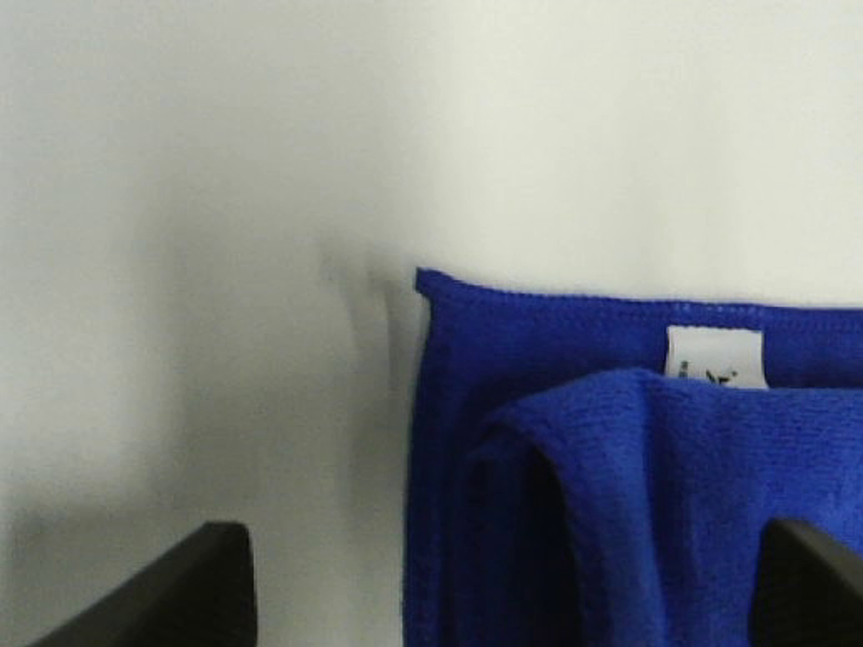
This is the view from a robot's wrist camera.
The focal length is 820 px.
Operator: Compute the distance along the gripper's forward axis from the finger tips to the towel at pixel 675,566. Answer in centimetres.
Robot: roughly 2.5 cm
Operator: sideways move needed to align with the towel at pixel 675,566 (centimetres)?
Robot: 3.1 cm to the right
